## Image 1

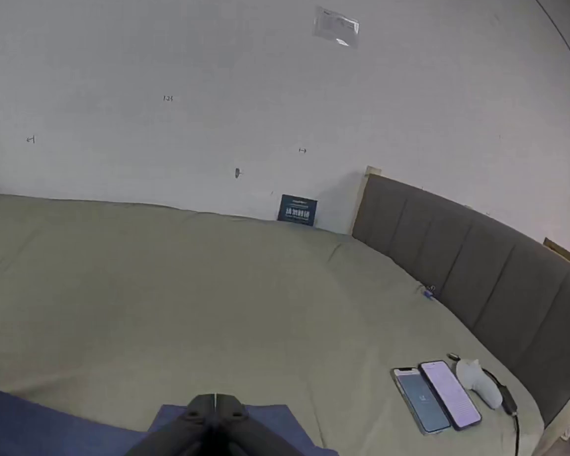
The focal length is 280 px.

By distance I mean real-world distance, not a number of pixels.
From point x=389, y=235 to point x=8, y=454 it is 115.4 centimeters.
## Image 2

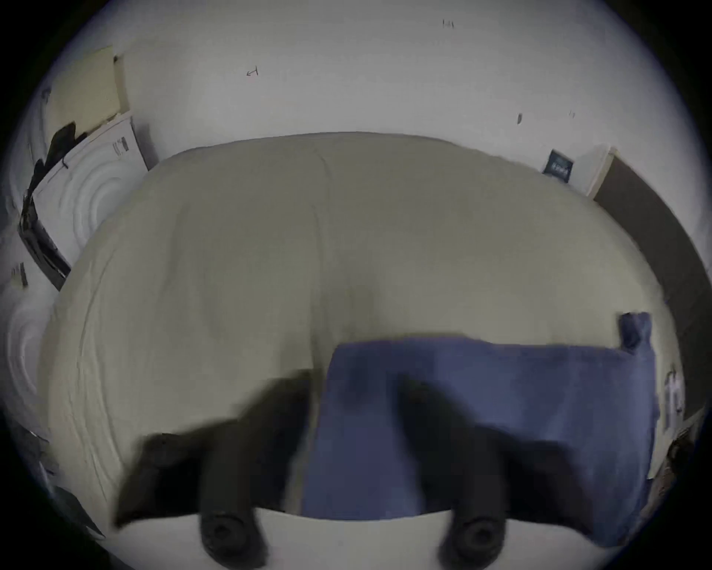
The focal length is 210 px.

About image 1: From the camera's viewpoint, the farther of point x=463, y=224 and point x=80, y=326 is point x=463, y=224.
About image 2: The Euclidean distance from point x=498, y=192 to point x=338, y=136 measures 47.9 centimeters.
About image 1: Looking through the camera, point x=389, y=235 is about 104.8 centimeters away.
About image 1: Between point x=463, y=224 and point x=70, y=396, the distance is 94.6 centimeters.
